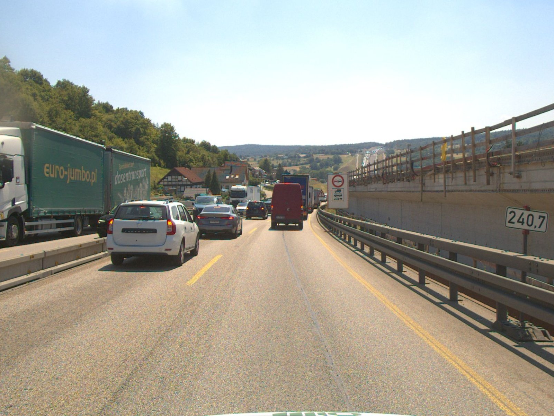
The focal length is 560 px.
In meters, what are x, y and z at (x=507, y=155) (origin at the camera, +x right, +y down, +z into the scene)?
(7.63, -1.64, 18.36)

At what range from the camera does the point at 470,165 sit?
21927 mm

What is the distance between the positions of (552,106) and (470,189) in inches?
284

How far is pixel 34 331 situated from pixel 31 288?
11.5 ft

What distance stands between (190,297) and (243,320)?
1911mm

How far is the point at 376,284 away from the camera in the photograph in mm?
10827

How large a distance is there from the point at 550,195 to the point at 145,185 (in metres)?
24.6

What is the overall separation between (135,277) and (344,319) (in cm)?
539

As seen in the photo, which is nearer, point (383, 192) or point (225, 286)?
point (225, 286)

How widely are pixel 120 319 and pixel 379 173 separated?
35694 mm

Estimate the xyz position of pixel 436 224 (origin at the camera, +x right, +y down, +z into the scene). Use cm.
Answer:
(870, 85, 3041)

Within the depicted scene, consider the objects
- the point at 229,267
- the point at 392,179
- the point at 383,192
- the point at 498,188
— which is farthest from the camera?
the point at 383,192

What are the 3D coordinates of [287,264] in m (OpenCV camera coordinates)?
(0.28, 1.37, 14.15)

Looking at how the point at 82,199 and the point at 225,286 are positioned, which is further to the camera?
the point at 82,199

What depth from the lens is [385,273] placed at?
12.7 meters

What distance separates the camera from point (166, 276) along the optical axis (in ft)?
38.5

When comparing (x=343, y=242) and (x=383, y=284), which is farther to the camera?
(x=343, y=242)

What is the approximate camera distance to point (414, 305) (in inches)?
341

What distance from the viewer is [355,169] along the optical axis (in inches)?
2215

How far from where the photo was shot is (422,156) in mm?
28436

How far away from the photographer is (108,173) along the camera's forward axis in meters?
27.8

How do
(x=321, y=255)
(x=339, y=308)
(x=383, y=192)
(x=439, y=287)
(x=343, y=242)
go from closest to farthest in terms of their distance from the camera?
(x=339, y=308) → (x=439, y=287) → (x=321, y=255) → (x=343, y=242) → (x=383, y=192)

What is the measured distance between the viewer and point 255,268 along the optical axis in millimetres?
13199
